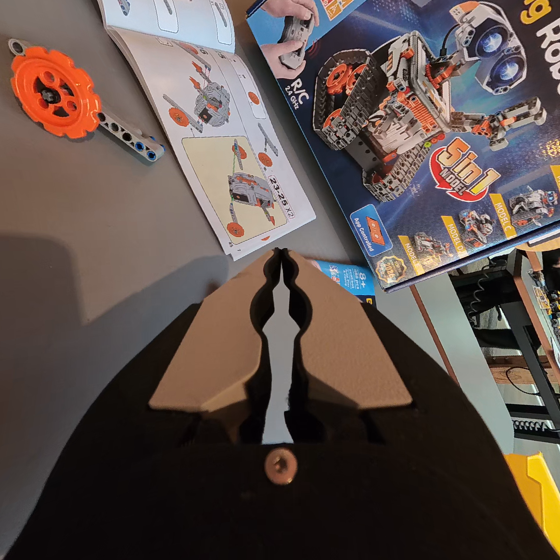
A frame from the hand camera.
pixel (38, 281) z-depth: 13.9 centimetres
sensor-to-pixel (234, 189) distance: 23.4 centimetres
3D distance between pixel (230, 289) and pixel (38, 281): 10.8 centimetres
pixel (174, 311) depth: 17.9 centimetres
depth at pixel (5, 520): 11.6 centimetres
pixel (139, 334) distance from lens: 16.3 centimetres
